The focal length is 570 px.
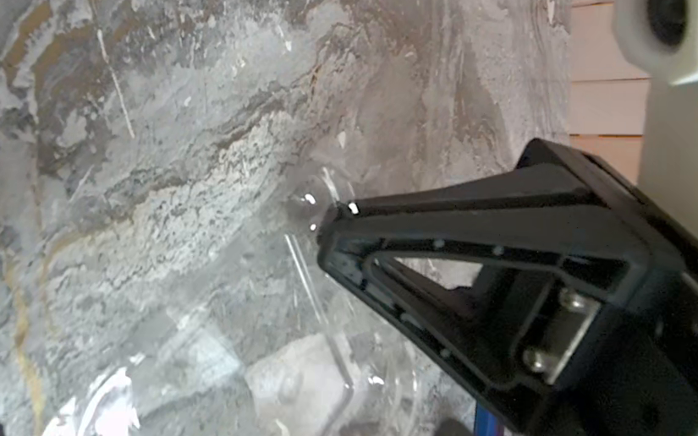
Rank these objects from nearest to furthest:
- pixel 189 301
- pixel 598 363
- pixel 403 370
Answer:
pixel 189 301 → pixel 598 363 → pixel 403 370

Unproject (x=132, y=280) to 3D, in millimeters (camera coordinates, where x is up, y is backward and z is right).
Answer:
(-15, -138, -55)

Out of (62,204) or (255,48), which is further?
(255,48)

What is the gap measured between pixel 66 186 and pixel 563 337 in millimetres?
136

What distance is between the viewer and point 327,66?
20.4 cm

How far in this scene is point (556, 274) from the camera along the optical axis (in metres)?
0.172

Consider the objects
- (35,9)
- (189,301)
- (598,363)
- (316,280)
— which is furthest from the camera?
(316,280)

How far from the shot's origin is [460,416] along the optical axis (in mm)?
349

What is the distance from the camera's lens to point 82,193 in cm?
12.1

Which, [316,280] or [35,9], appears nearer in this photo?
[35,9]

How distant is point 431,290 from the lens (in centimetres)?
19.1

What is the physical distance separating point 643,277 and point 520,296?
30 millimetres

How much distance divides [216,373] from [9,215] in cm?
8.1

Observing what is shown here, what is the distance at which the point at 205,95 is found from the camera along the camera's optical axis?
0.152 m

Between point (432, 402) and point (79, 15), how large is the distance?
0.256 meters

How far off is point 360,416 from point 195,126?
0.145 meters

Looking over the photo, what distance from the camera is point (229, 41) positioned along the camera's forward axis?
6.23 inches

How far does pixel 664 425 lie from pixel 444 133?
16.1cm

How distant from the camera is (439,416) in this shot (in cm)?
32.6

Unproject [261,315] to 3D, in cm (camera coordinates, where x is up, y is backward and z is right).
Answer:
(-2.9, -18.6, -2.9)

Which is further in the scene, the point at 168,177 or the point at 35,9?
the point at 168,177

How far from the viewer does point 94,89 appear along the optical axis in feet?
0.395

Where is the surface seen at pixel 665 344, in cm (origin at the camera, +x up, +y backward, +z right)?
(-2.8, -17.2, 7.6)
